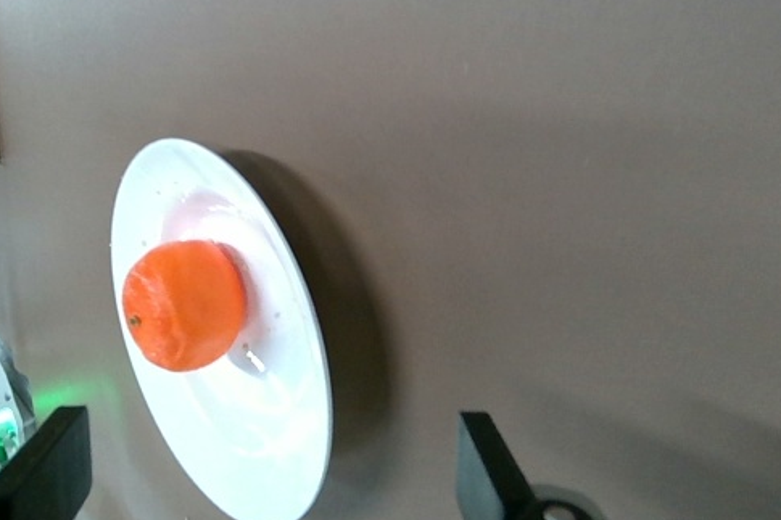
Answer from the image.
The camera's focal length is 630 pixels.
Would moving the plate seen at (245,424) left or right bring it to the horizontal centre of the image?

right

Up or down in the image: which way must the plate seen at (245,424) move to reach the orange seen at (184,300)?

up

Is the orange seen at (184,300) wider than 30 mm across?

yes

